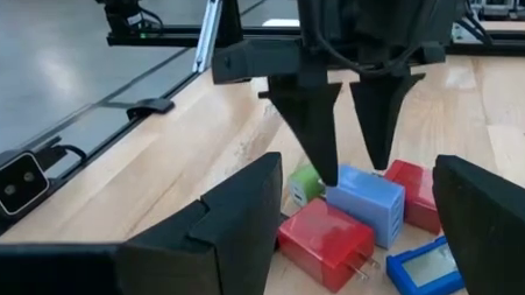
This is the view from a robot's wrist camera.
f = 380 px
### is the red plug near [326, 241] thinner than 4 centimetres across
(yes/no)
No.

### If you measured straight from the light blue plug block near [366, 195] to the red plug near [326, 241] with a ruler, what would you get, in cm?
roughly 4.4 centimetres

